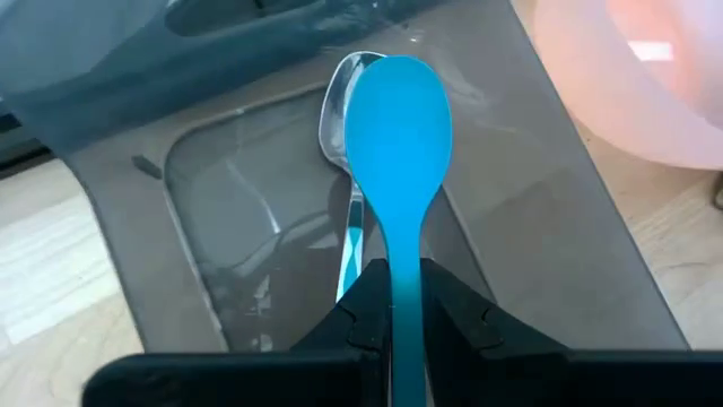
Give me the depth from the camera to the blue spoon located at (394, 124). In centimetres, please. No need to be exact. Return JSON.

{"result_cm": 12}

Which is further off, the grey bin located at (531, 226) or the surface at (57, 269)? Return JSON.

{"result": "grey bin located at (531, 226)"}

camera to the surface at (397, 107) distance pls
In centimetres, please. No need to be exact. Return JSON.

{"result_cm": 12}

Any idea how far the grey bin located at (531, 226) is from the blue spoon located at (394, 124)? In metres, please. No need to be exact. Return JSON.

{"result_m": 0.11}

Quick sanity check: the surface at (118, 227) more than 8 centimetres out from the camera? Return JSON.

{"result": true}

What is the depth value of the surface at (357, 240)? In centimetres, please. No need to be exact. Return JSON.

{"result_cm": 15}

